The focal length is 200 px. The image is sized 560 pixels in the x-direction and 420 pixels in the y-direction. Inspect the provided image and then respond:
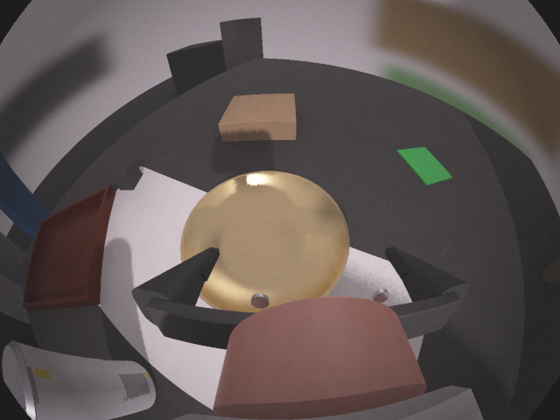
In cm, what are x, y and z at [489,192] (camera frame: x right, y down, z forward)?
(40.4, -3.3, 23.8)

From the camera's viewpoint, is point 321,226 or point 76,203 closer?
point 321,226

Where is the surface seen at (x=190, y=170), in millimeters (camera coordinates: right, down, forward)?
(-132, -59, 274)

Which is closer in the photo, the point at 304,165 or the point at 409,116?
the point at 304,165

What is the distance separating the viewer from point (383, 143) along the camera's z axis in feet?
0.997

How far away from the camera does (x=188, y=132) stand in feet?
1.118

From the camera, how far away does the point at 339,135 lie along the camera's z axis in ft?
1.036

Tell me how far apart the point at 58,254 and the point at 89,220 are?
9.4cm

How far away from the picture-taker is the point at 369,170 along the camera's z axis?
0.264 m

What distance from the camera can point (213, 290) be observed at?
15.7 centimetres

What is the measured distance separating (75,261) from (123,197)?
12.9cm

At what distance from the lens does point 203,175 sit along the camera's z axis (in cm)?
26.6

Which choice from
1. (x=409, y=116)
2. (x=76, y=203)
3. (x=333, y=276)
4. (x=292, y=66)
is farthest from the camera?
(x=292, y=66)

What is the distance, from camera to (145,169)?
284mm

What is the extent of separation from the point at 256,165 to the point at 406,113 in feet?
1.322

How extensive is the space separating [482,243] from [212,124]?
500 mm

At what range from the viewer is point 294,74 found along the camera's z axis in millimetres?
532
